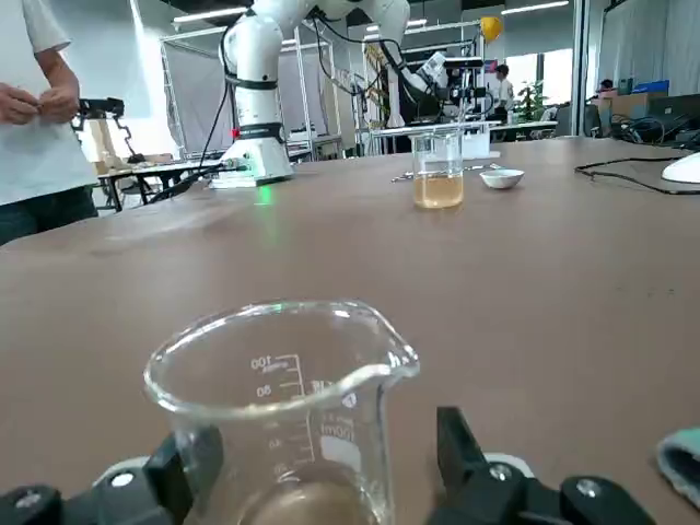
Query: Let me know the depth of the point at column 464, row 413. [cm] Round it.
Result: approx. 18 centimeters
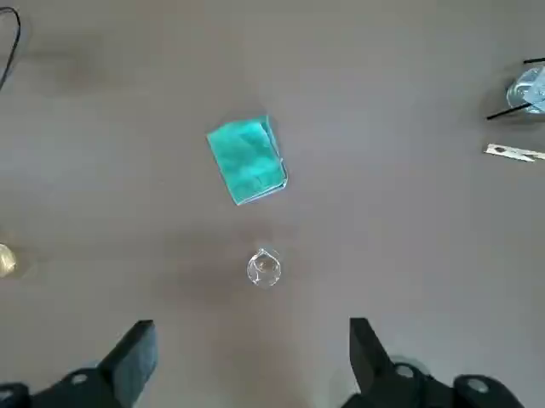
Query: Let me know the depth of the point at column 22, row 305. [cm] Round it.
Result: approx. 68 centimeters
